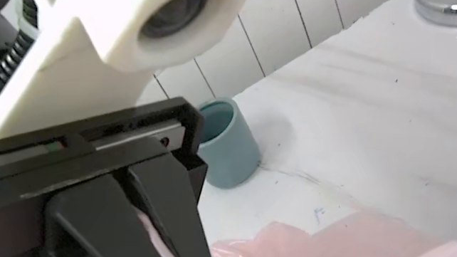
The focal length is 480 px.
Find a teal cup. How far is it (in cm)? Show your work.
Position in the image: (225, 144)
Opposite edges: (212, 101), (240, 184)
Apparent size = √((240 - 212)² + (184 - 101)²) = 88 px
Physical size ≈ 9.7 cm
Depth = focal length · physical size / apparent size = 480 · 9.7 / 88 = 52.9 cm
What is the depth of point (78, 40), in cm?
12.0
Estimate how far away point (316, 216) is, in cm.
48.5
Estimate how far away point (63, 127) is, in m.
0.153
